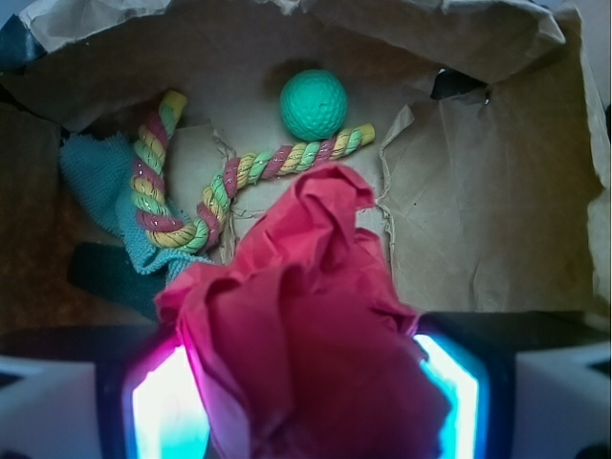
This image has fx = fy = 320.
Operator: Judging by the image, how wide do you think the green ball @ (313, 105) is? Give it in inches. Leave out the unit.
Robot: 1.7
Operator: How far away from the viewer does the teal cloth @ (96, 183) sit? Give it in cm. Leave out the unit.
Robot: 19.3
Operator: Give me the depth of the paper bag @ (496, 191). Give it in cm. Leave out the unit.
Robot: 19.4
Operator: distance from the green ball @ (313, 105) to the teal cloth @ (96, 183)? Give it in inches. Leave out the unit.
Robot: 5.6
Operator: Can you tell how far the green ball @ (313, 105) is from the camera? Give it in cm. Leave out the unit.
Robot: 18.7
